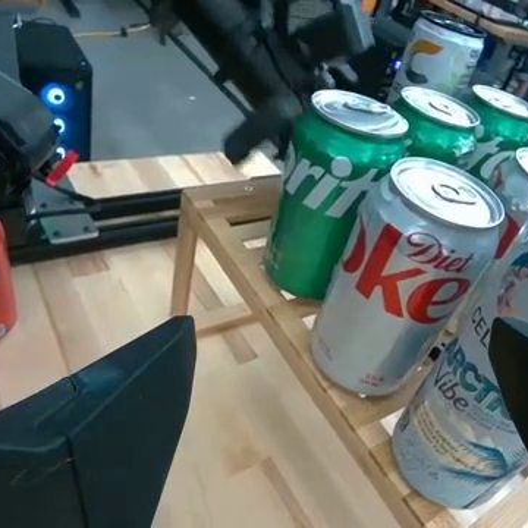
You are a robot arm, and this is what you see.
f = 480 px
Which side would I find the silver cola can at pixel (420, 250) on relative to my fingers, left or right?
Right
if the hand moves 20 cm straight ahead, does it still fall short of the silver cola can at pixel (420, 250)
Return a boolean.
False
